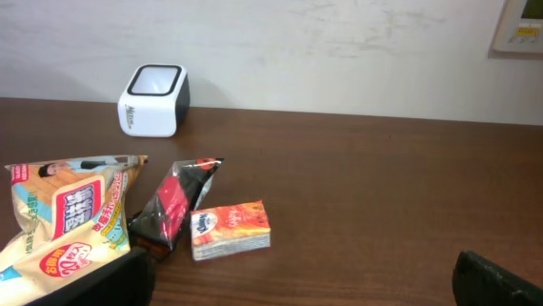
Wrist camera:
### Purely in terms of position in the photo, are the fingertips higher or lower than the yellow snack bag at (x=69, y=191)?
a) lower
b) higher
a) lower

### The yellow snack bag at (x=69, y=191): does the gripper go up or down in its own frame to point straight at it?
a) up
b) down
b) down

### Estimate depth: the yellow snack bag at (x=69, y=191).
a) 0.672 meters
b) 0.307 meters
b) 0.307 meters

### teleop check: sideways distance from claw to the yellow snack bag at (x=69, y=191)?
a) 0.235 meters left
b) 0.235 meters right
a) 0.235 meters left

